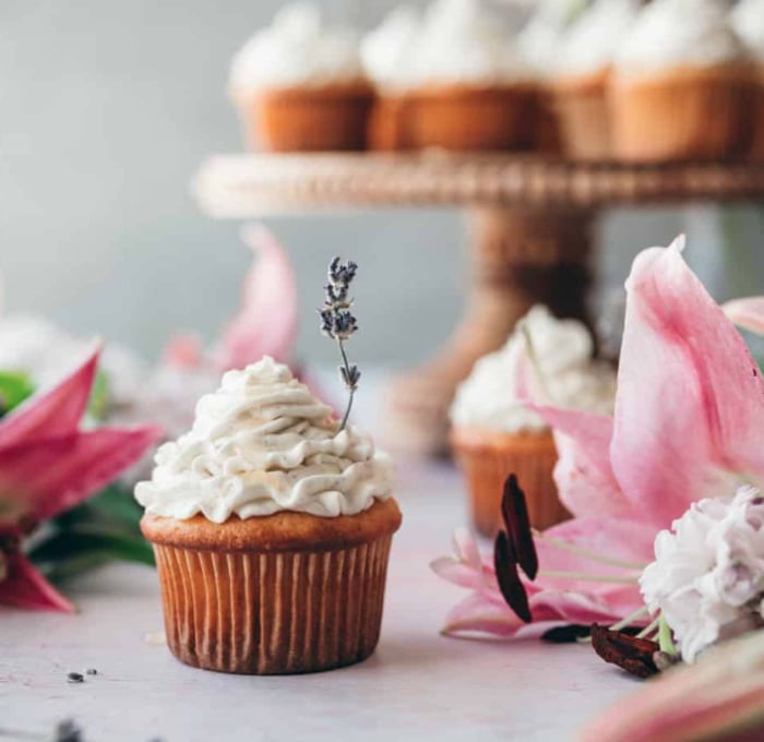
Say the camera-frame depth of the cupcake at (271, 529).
~61.0 centimeters
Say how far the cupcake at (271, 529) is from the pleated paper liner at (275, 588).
~1.8 centimeters
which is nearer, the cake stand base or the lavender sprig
The lavender sprig
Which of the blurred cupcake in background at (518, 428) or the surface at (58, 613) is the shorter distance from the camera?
The surface at (58, 613)
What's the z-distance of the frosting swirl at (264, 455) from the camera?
~61.5 centimeters
